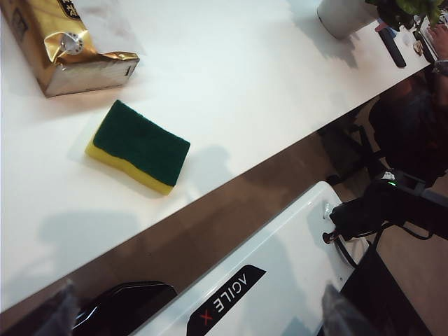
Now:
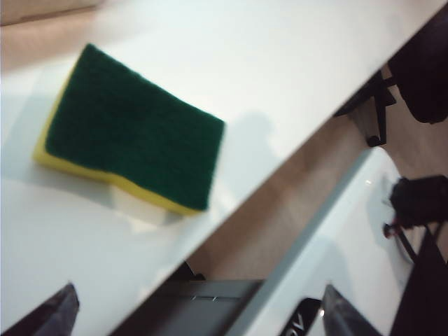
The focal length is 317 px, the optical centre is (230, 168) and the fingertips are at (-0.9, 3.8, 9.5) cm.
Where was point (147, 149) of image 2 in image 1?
[143, 151]
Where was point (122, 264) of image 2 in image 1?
[125, 214]
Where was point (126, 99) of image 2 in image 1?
[134, 126]
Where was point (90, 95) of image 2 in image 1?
[116, 122]
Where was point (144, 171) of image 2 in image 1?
[141, 161]
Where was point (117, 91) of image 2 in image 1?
[130, 122]
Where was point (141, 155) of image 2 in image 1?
[140, 153]
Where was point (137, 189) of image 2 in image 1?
[136, 170]
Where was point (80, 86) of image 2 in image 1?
[112, 118]
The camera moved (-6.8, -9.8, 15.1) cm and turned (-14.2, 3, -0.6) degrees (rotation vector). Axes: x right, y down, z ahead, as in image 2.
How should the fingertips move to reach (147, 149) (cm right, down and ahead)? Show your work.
In image 1: (143, 151)
Lens distortion: small
With the camera's turn undone = (143, 151) rotated by (14.2, -3, 0.6) degrees = (121, 67)
Parallax in y = 67 - 149 = -82 px
Pixels from centre = 67 - 168 = -101 px
Depth = (focal length × move down - pixels from centre × move ahead) / parallax = (317 × (-9.8) - (-101) × 15.1) / (-82) = (-3106.6 - (-1525.1)) / (-82) = -1581.5 / (-82) = 19.3 cm
Right of the camera = (x - centre x) × depth / focal length = (147 - 230) × 19.3 / 317 = -5.1 cm
Down from the camera = (y - centre y) × depth / focal length = (149 - 168) × 19.3 / 317 = -1.2 cm
From the fingertips = (right, down, depth) - fingertips = (-5.1, -1.2, 19.3) - (-0.9, 3.8, 9.5) = (-4.2, -5.0, 9.8) cm
Between the fingers? no
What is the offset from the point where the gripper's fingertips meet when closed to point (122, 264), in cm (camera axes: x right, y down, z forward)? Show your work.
In image 1: (125, 214)
Lens distortion: small
With the camera's turn undone = (125, 214) rotated by (14.2, -3, 0.6) degrees = (107, 134)
Parallax in y = 134 - 264 = -130 px
Pixels from centre = 134 - 168 = -34 px
Depth = (focal length × move down - pixels from centre × move ahead) / parallax = (317 × (-9.8) - (-34) × 15.1) / (-130) = (-3106.6 - (-513.4)) / (-130) = -2593.2 / (-130) = 19.9 cm
Right of the camera = (x - centre x) × depth / focal length = (122 - 230) × 19.9 / 317 = -6.8 cm
Down from the camera = (y - centre y) × depth / focal length = (264 - 168) × 19.9 / 317 = 6.0 cm
From the fingertips = (right, down, depth) - fingertips = (-6.8, 6.0, 19.9) - (-0.9, 3.8, 9.5) = (-5.9, 2.2, 10.4) cm
Between the fingers? no
